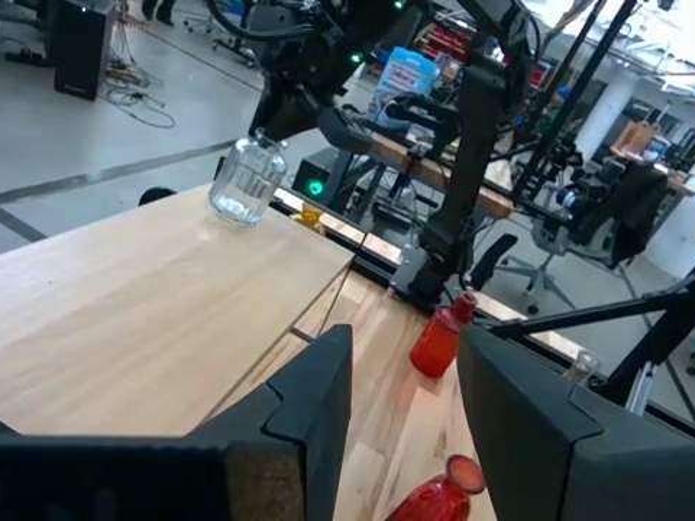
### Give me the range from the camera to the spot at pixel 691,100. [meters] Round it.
Its depth is about 4.41 meters.

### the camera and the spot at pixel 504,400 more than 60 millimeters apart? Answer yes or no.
yes

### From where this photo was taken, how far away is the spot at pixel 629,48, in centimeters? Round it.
Its depth is about 457 centimeters.

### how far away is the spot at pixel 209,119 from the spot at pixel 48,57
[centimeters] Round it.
Around 106 centimeters, point to point.

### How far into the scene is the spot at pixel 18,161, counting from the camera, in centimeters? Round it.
Its depth is about 222 centimeters.

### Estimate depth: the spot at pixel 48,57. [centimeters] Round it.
Maybe 309 centimeters.

